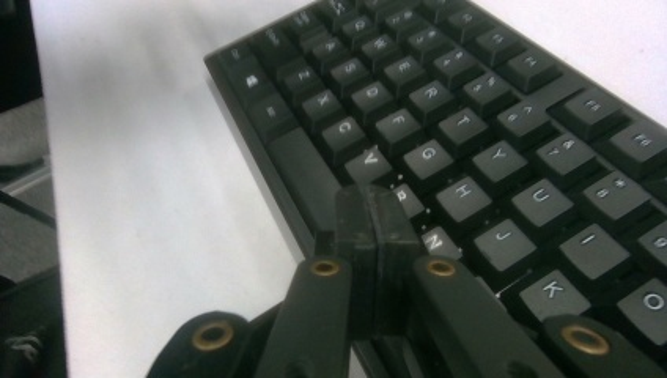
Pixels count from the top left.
Between the point at [471, 93] and the point at [381, 265], which is further from where the shot was taken?
point at [471, 93]
depth from camera for the point at [46, 74]
Measure in inches. Leave out the unit.
8.6
Judging by depth only, is the point at [96, 221] nearer to the viewer than the point at [197, 40]?
yes
How far does the point at [128, 196] lie from the point of view of this shot (inches)? Leave out the unit.
6.3
Depth reading at the point at [162, 104] (inches)? Leave out the unit.
7.4
